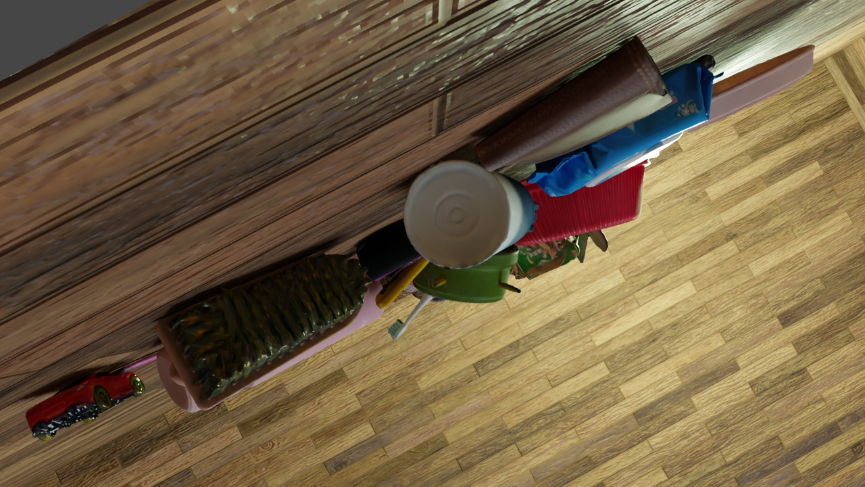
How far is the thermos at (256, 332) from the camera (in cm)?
53.3
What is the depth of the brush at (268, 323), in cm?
42.6
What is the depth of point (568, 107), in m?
0.353
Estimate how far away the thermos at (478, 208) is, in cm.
46.0
